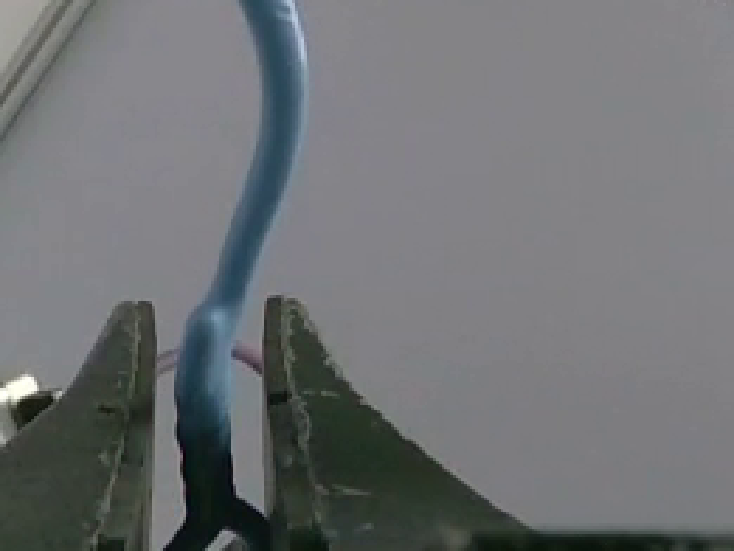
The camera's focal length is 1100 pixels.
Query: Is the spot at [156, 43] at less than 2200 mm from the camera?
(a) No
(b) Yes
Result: (b) Yes
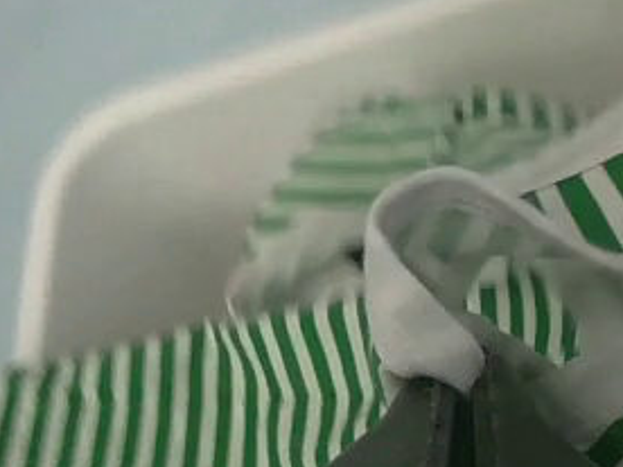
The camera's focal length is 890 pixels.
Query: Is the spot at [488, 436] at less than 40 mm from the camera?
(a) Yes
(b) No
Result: (b) No
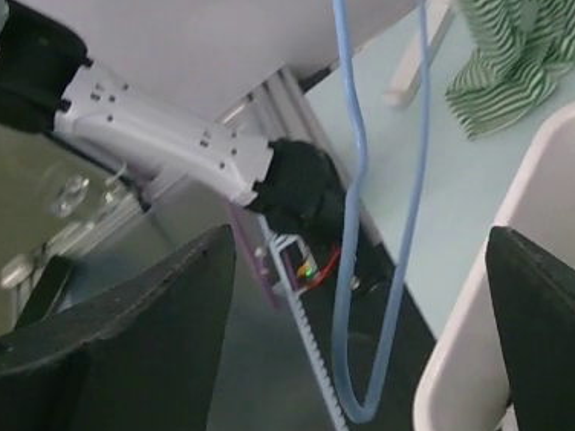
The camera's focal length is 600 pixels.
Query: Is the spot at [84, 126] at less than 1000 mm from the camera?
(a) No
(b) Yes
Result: (b) Yes
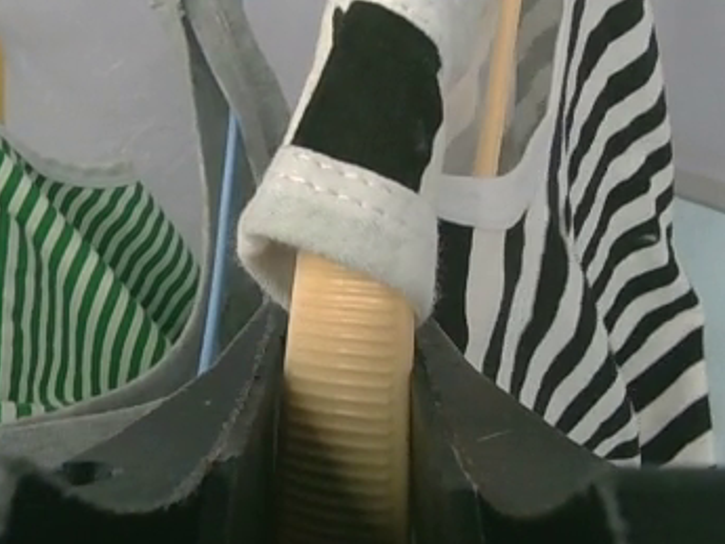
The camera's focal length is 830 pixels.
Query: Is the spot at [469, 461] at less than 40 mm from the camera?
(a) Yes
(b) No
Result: (b) No
